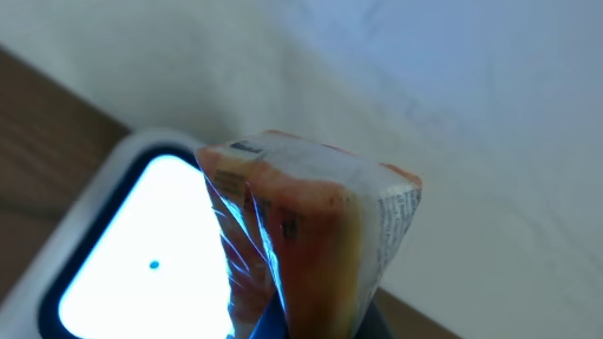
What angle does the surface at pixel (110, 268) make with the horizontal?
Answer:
9°
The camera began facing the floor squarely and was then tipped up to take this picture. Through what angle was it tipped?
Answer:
49°
